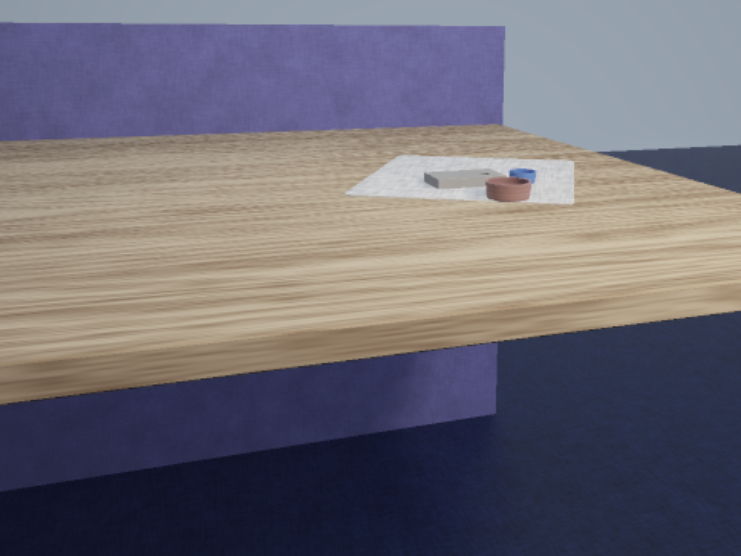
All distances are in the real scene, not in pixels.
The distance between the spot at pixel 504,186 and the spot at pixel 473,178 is 10 centimeters.
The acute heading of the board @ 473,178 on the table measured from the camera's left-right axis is 15°.
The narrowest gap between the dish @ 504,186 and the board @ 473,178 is 5 centimeters.
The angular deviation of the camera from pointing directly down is 72°.
